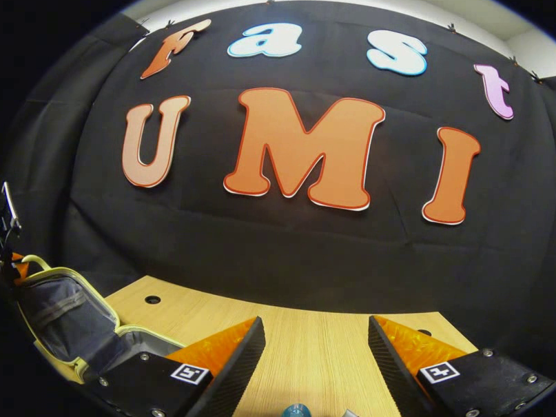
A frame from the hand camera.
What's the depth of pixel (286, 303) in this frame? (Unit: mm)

~629 millimeters.

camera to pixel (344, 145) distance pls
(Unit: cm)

~48.2 centimeters.

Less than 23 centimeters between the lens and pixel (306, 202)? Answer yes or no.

No.

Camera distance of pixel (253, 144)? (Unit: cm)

~52.3 centimeters.

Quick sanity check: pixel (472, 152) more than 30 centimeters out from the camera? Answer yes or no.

Yes.

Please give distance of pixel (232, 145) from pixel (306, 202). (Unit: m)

~0.250 meters.

